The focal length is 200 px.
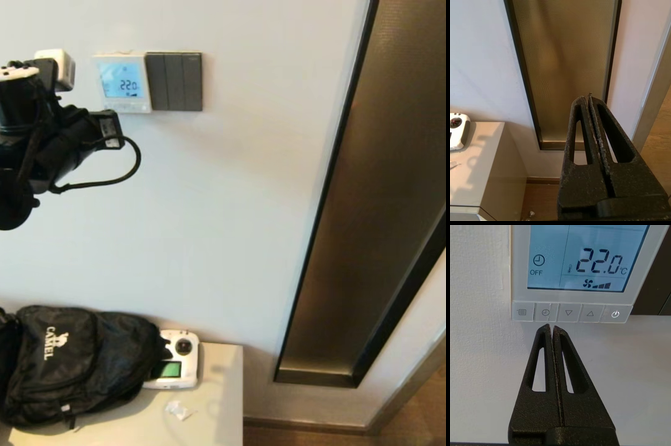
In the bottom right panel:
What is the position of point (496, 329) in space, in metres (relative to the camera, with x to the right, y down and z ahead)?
(-0.052, -0.005, 0.157)

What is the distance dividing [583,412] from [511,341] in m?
0.108

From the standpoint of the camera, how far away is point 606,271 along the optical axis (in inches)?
5.03

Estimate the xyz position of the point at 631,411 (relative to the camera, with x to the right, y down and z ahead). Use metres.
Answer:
(0.094, 0.103, 0.278)

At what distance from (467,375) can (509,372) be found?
1.57 inches

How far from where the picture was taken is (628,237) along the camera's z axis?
0.117 m

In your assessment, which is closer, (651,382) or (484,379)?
(484,379)

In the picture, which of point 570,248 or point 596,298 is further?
point 596,298

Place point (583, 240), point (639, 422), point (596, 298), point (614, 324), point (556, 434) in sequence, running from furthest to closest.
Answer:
point (639, 422) > point (614, 324) > point (596, 298) > point (583, 240) > point (556, 434)

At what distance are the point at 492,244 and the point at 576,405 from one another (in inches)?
4.14

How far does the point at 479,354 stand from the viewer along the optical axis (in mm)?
168

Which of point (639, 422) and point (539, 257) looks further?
point (639, 422)

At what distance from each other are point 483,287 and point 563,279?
0.056m

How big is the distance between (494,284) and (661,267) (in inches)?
4.46

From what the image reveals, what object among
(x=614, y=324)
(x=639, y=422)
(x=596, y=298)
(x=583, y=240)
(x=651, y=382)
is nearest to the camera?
(x=583, y=240)

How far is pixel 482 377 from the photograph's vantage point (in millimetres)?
183

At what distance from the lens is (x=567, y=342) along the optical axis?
11.4cm

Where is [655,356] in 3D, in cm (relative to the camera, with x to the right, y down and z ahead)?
(9.4, 2.1, 21.3)

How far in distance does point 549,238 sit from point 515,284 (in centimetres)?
3.3

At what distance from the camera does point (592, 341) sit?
7.18 inches

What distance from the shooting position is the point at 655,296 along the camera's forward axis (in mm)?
156

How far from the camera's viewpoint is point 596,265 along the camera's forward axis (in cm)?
12.4

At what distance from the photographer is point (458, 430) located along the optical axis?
224 millimetres
